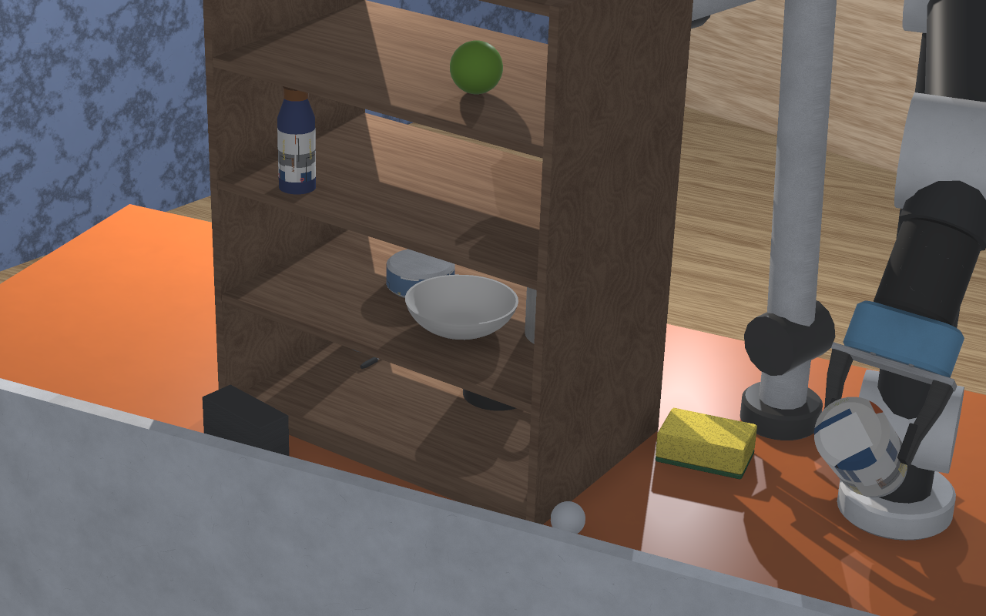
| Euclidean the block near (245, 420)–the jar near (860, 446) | 93 cm |
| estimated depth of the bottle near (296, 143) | 215 cm |
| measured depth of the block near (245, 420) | 222 cm |
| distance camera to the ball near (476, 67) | 203 cm |
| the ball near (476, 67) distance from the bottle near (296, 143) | 26 cm |
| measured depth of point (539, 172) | 227 cm |
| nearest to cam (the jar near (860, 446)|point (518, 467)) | the jar near (860, 446) |
